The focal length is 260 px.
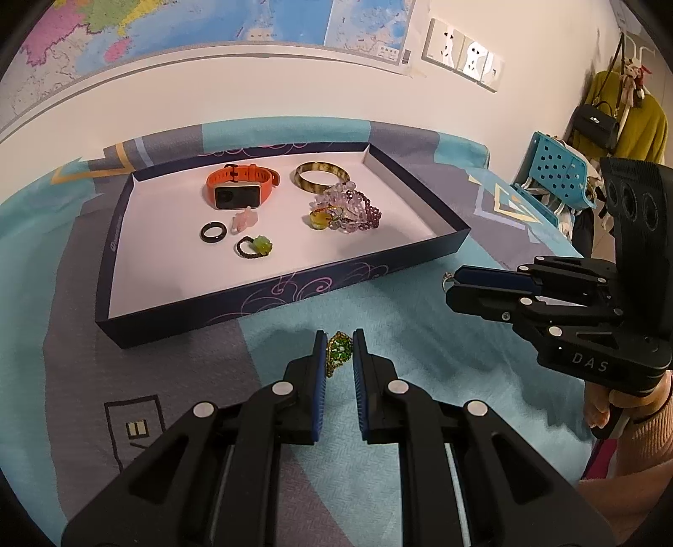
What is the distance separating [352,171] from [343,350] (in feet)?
0.803

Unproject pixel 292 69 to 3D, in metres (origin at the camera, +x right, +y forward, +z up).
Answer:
(-0.060, 0.265, 0.272)

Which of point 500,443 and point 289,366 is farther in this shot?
point 289,366

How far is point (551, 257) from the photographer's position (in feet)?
0.463

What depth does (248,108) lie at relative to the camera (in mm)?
281

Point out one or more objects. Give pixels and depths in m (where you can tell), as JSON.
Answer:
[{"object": "dark blue tray", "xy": [251, 308], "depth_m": 0.149}, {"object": "green-flower ring", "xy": [255, 247]}, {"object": "orange smartwatch", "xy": [238, 187], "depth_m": 0.202}, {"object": "blue perforated chair", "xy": [555, 173]}, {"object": "brown bangle", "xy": [322, 177]}, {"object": "black ring", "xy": [213, 232]}]

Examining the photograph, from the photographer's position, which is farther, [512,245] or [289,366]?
[512,245]

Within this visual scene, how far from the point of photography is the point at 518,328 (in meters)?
0.109

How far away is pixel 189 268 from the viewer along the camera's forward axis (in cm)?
16.5

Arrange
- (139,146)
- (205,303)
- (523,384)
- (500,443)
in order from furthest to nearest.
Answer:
(139,146)
(523,384)
(205,303)
(500,443)

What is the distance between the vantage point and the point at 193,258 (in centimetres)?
17.2

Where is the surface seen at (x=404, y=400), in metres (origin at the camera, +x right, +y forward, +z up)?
(0.021, 0.071, -0.040)

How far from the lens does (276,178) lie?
0.242m

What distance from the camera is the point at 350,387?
0.447 feet

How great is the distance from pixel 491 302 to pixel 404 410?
0.296ft

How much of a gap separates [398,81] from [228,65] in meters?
0.269

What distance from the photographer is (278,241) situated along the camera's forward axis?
0.659 feet

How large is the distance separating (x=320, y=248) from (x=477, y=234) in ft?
0.633
